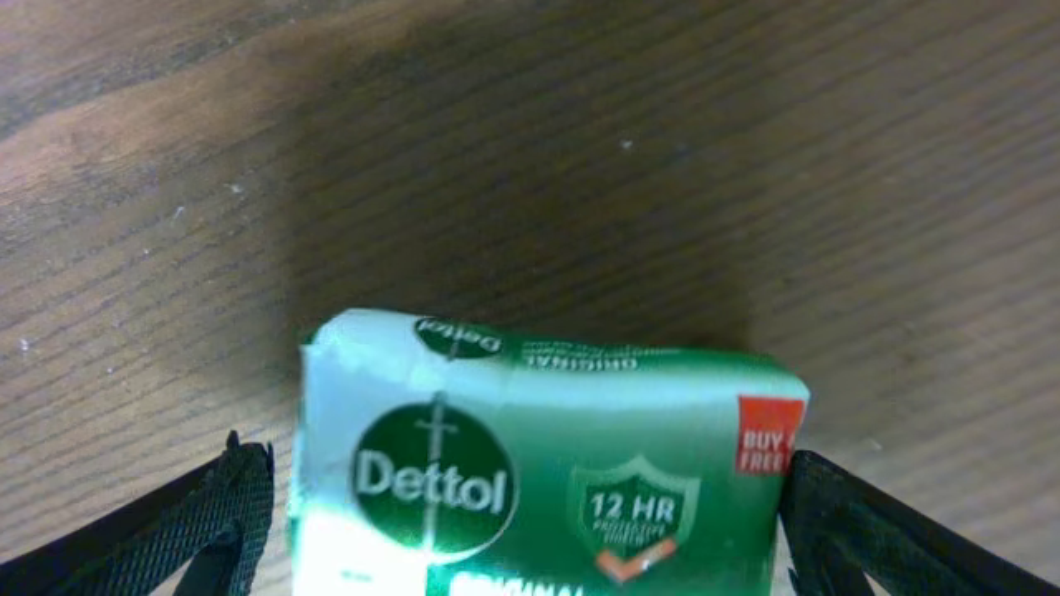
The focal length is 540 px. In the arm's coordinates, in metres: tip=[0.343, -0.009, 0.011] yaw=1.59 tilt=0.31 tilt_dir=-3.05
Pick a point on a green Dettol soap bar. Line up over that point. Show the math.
Green Dettol soap bar: at (547, 464)
Going straight down, the gripper lands at: (524, 492)
Gap right in the image: about 0.004 m
Gap up in the image: about 0.008 m
Image right, in the arm's axes = (cos(yaw), sin(yaw)) = (cos(1.59), sin(1.59)) = (-0.019, 1.000)
Image up, in the arm's axes = (-sin(yaw), cos(yaw)) = (-1.000, -0.019)
Move = gap right * image right + gap up * image up = 0.004 * (-0.019, 1.000) + 0.008 * (-1.000, -0.019) = (-0.008, 0.004) m
New position = tip + move = (0.343, -0.009) + (-0.008, 0.004) = (0.335, -0.005) m
Distance to move = sqrt((-0.008)^2 + 0.004^2) = 0.009 m
Lined up before the move (within 0.02 m)? 0.009 < 0.02, so yes
